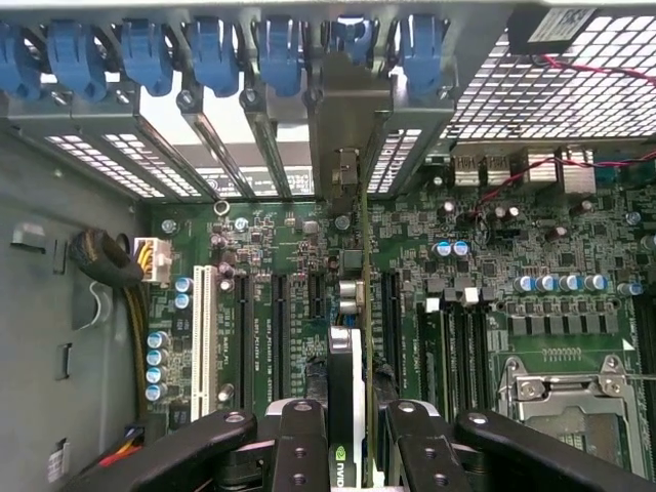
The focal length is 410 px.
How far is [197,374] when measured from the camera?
0.237 meters

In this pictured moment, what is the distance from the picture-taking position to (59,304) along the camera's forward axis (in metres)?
0.187

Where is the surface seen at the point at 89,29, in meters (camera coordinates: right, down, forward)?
(-0.078, -0.073, 0.131)

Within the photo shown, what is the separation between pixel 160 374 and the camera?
0.794 ft

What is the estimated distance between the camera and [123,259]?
0.220 meters

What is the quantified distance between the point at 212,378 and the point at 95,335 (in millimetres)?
71

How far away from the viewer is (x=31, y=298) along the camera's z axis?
168 mm

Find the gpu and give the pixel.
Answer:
(347,378)

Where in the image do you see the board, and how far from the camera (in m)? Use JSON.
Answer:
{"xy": [267, 297], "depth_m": 0.259}

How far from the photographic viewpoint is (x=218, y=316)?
10.09 inches

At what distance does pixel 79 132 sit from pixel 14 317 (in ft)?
0.256

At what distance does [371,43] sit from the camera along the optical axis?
134 millimetres

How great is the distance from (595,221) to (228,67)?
254 mm

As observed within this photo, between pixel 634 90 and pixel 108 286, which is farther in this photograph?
pixel 108 286

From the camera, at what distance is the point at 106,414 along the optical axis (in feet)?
0.716

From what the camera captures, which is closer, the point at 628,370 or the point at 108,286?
the point at 108,286

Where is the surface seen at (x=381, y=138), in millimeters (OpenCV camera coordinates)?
(23, -47, 170)

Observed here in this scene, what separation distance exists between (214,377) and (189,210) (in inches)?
4.29

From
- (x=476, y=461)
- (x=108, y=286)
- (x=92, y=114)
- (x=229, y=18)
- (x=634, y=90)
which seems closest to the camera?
(x=476, y=461)
